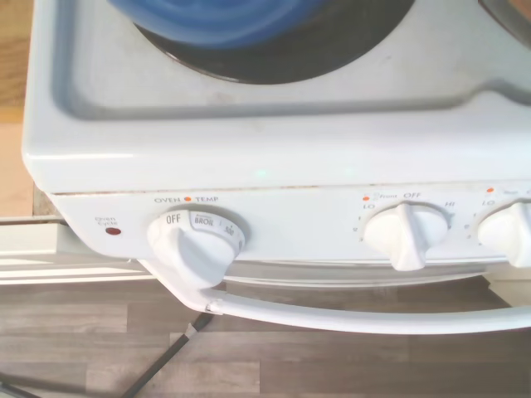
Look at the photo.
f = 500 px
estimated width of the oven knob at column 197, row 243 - 5.5 centimetres.
